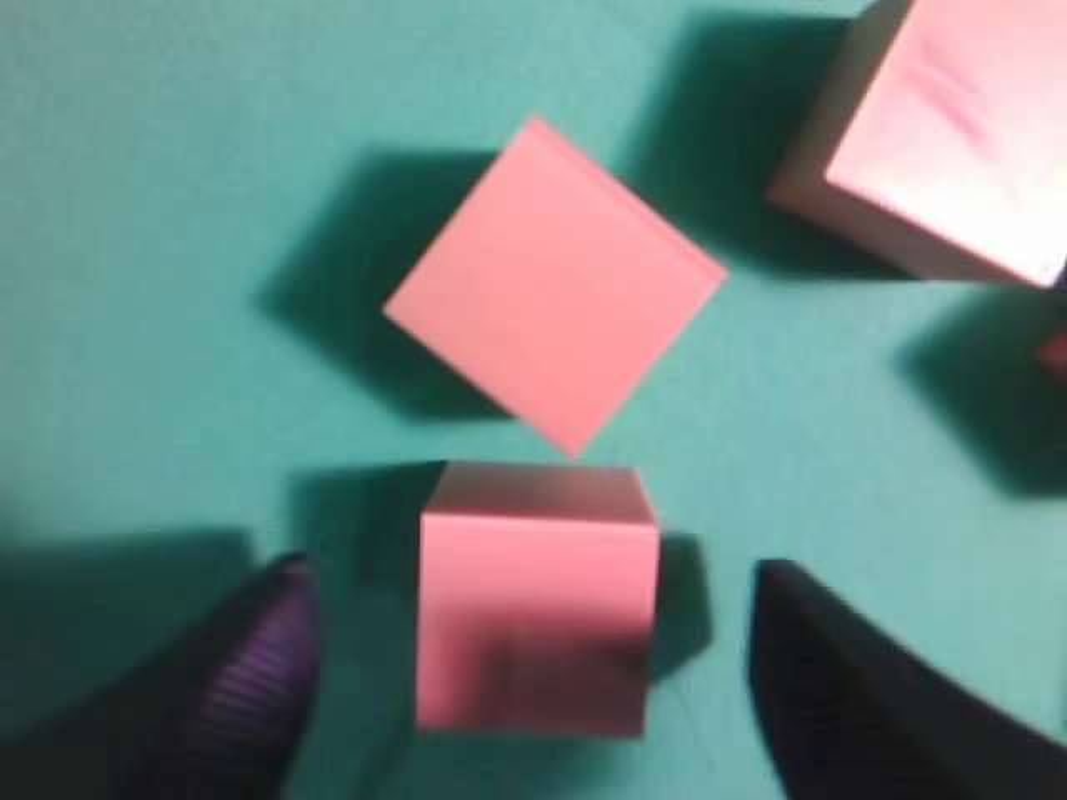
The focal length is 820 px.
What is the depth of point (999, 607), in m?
0.14
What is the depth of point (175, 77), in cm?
12.8
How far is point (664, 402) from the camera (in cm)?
13.4
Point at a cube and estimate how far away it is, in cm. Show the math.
Position in the image: (554, 290)
Opposite edges: (457, 212), (649, 368)
Size in the image = sqrt((649 - 457)^2 + (368 - 212)^2) = 247 px
True size: about 3.1 cm
Distance from the camera = focal length * true size / size in the image = 820 * 3.1 / 247 = 10.3 cm
